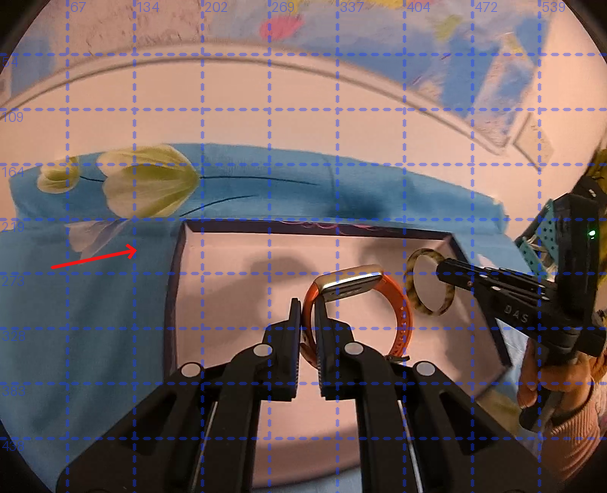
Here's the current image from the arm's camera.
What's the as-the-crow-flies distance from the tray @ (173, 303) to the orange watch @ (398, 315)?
I get 14.3cm.
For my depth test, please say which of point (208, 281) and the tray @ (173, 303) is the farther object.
Point (208, 281) is the more distant one.
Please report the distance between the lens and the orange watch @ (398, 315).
Maybe 13.2cm.
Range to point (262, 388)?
Point (262, 388) sits about 6.2cm away.
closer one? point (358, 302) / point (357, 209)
Point (358, 302) is nearer the lens.
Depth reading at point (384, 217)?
Somewhere near 31.8cm.
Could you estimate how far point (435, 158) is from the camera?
29.8cm from the camera.
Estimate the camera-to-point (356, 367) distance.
It's 7.0cm away.
